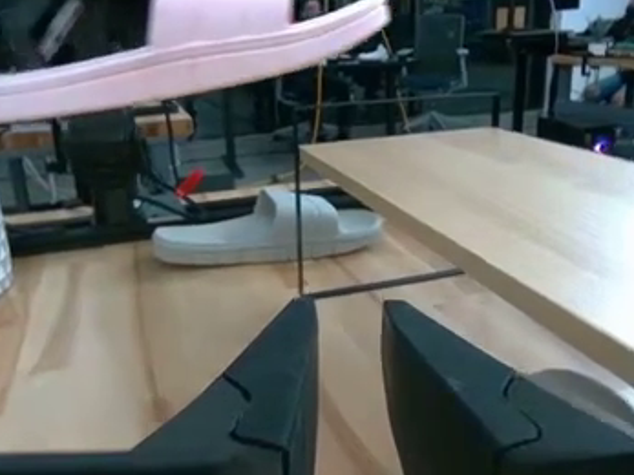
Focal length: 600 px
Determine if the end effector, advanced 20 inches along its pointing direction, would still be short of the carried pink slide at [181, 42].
no
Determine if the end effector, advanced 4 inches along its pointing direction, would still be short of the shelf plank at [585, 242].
yes
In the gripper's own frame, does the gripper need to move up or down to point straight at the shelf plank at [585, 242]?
down
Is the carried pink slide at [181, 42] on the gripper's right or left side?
left
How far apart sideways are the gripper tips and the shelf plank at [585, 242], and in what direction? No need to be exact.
right by 0.12 meters
